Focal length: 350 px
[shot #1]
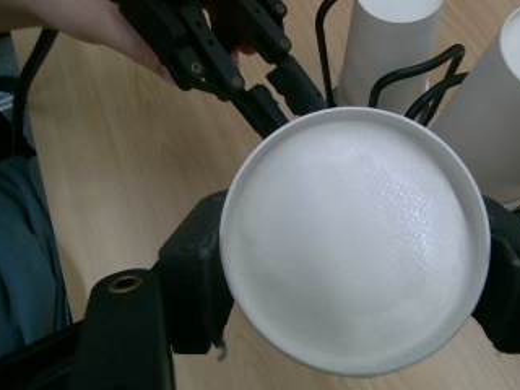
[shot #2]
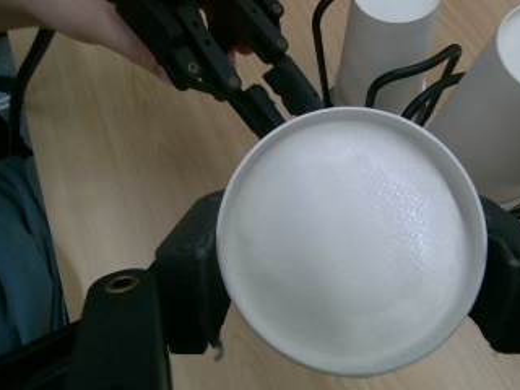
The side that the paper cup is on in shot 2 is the right.
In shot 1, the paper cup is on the right.
